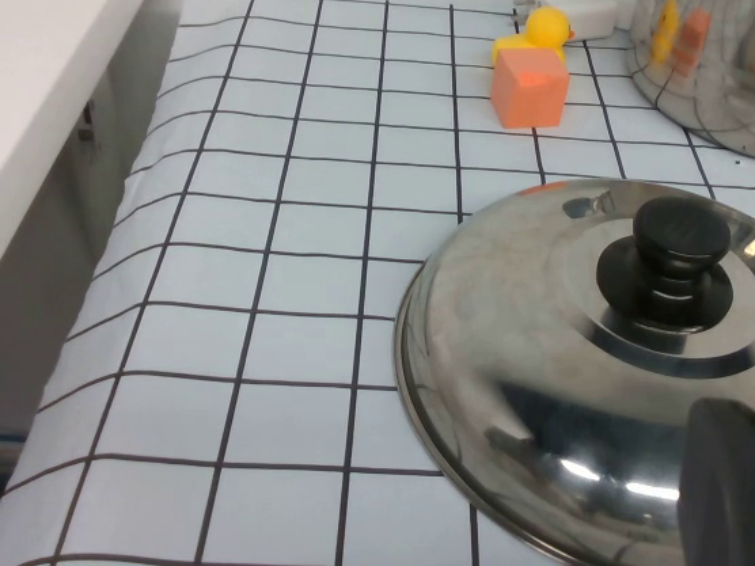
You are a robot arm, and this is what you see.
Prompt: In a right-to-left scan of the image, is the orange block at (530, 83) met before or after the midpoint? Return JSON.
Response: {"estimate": "before"}

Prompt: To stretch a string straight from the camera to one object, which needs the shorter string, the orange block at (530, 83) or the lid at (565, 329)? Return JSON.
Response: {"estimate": "the lid"}

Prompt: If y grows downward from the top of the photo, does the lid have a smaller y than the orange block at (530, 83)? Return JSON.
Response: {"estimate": "no"}

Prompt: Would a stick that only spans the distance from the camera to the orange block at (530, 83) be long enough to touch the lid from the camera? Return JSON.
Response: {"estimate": "yes"}

